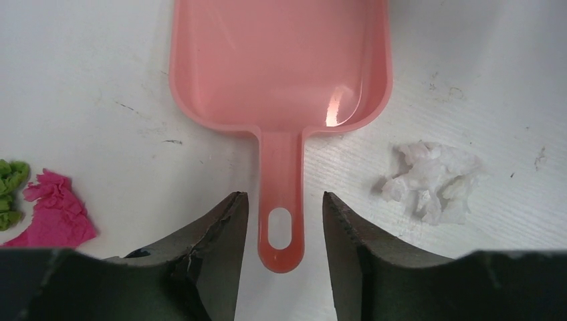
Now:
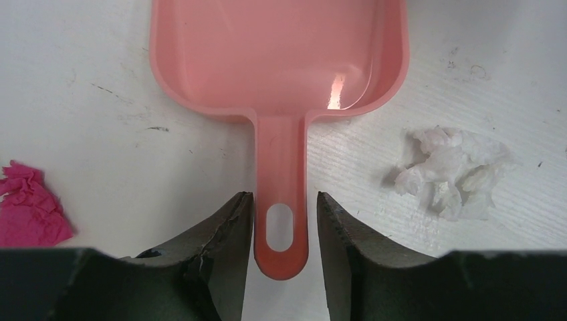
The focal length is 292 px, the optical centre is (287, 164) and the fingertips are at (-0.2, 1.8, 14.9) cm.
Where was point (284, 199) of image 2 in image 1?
[283, 204]
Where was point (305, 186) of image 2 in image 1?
[302, 193]
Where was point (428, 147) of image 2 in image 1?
[411, 159]
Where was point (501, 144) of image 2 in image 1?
[475, 157]
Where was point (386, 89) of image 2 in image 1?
[373, 108]
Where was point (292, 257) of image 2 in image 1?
[290, 253]
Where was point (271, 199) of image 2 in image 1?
[273, 204]
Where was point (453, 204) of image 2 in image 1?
[433, 210]
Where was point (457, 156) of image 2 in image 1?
[436, 167]
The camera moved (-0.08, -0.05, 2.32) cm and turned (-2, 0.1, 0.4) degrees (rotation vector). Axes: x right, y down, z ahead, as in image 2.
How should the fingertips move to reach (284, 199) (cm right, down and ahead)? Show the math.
In image 1: (283, 204)
Lens distortion: small
With the camera's turn undone = (283, 204) rotated by (2, -0.1, -0.4) degrees = (283, 194)
Shift in y = 194 - 199 = -5 px, too small to triangulate
Estimated depth ≈ 14.0 cm
Right of the camera = (x - centre x) × depth / focal length = (284 - 287) × 14.0 / 292 = -0.1 cm
Down from the camera = (y - centre y) × depth / focal length = (199 - 164) × 14.0 / 292 = 1.7 cm
Offset = (right, down, depth) - fingertips = (-0.1, 1.7, 14.0) - (-0.2, 1.8, 14.9) = (0.1, -0.1, -0.9) cm
If I closed now, would that point be between the fingertips? yes
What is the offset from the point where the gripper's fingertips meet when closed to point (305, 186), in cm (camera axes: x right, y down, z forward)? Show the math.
In image 1: (302, 193)
Lens distortion: small
With the camera's turn undone = (302, 193) rotated by (2, -0.1, -0.4) degrees = (302, 183)
Shift in x = 302 - 305 = -3 px, too small to triangulate
Estimated depth ≈ 14.1 cm
Right of the camera = (x - centre x) × depth / focal length = (305 - 287) × 14.1 / 292 = 0.9 cm
Down from the camera = (y - centre y) × depth / focal length = (186 - 164) × 14.1 / 292 = 1.1 cm
Offset = (right, down, depth) - fingertips = (0.9, 1.1, 14.1) - (-0.2, 1.8, 14.9) = (1.1, -0.7, -0.8) cm
If I closed now, would that point be between the fingertips? maybe
